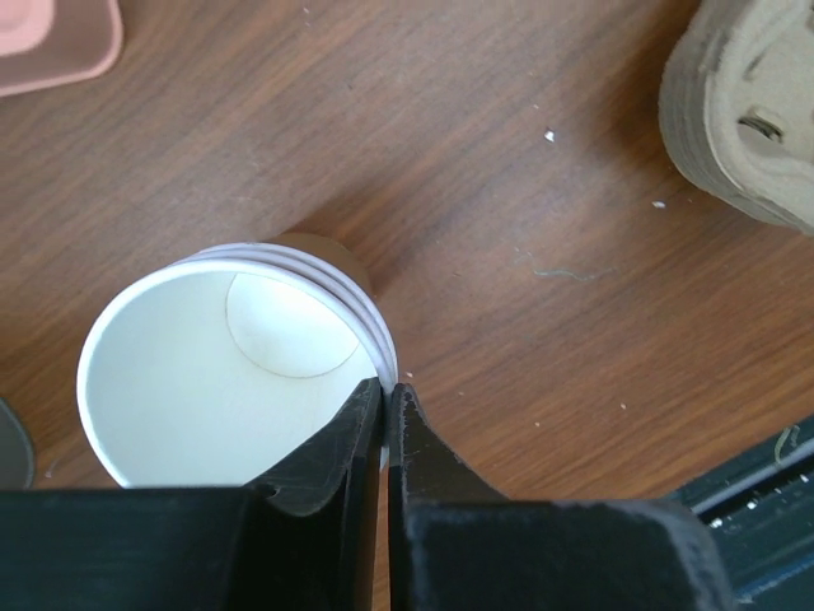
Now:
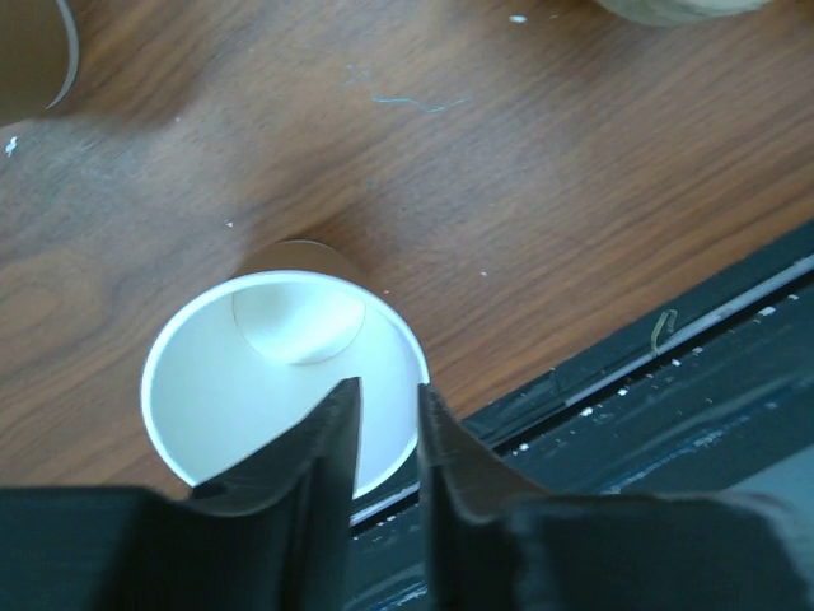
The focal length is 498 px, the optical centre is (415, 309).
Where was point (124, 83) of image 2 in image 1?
hidden
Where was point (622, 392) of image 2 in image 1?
[751, 506]
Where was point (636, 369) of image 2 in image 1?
[762, 482]
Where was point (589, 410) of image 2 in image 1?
[719, 522]
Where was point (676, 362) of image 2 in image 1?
[803, 478]
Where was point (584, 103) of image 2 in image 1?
[714, 265]
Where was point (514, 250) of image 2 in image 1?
[650, 385]
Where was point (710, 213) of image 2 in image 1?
out of view
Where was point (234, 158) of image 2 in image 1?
[419, 323]
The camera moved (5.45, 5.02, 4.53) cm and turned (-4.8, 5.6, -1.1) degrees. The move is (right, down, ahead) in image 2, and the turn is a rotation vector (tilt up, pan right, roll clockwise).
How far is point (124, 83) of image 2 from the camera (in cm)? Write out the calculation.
Same point in image 1: hidden, so can't triangulate
Depth ≈ 19.6 cm
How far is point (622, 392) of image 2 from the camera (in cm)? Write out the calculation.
Same point in image 1: (751, 506)
Lens distortion: small
Without the rotation = (751, 506) rotated by (4.8, -5.6, 1.1) degrees = (673, 455)
Disparity in y = 455 - 392 = 63 px
Pixels from centre = 455 - 309 = 146 px
Depth = (focal length × move down - pixels from centre × move ahead) / disparity = (498 × 5.02 - 146 × 4.53) / 63 = (2499.96 - 661.38) / 63 = 1838.58 / 63 = 29.2 cm
